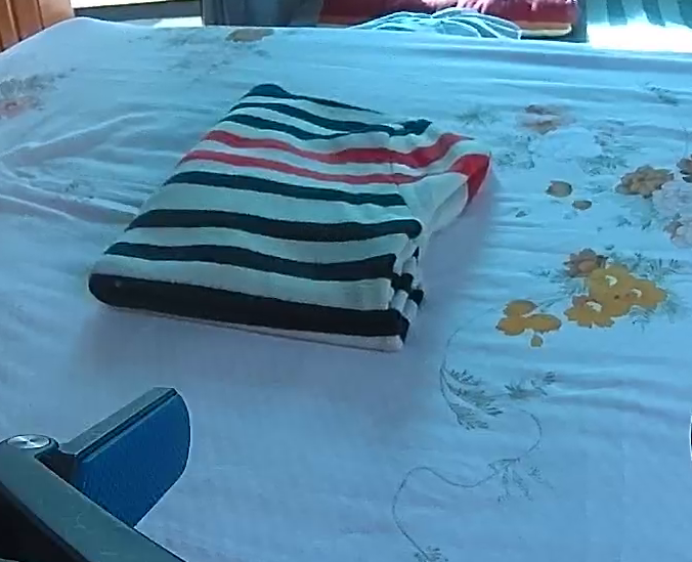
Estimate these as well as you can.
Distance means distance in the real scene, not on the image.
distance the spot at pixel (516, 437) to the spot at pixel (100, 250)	36.8 cm
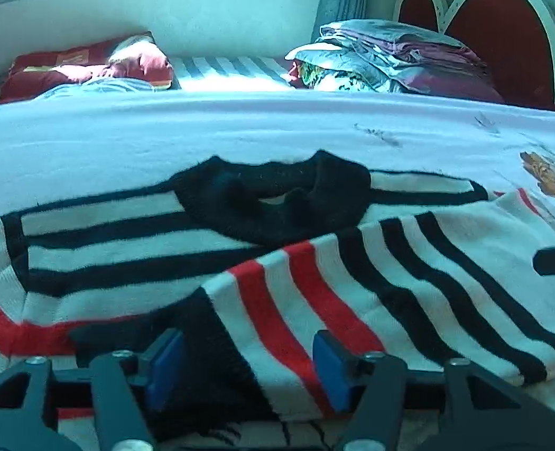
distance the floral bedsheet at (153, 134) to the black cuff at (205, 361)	26.5 cm
